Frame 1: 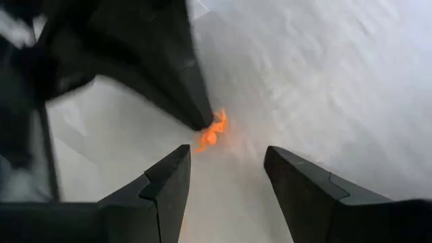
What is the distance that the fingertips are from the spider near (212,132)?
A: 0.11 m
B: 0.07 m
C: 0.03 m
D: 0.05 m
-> C
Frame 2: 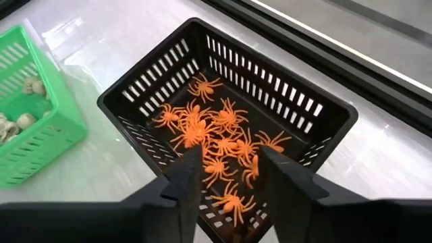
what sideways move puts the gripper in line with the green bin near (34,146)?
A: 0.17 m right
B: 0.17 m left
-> B
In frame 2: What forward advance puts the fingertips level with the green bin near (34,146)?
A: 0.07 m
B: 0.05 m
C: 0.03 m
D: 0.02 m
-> A
